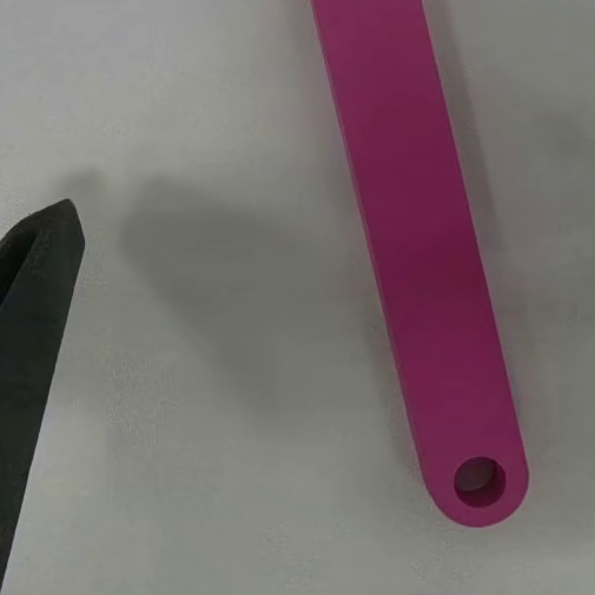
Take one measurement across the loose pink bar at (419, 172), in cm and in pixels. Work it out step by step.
Actual size ≈ 1.8 cm
Opposite edges: (355, 188), (459, 163)
Size in the image = √((459 - 355)² + (188 - 163)²) = 107 px
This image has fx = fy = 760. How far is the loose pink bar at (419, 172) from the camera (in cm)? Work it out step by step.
Depth = focal length × actual size / size in the image = 760 × 1.8 / 107 = 12.8 cm
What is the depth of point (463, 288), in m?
0.130
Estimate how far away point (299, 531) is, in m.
0.140
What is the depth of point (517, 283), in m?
0.138
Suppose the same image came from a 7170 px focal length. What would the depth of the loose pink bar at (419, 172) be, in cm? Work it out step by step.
Depth = focal length × actual size / size in the image = 7170 × 1.8 / 107 = 120.6 cm
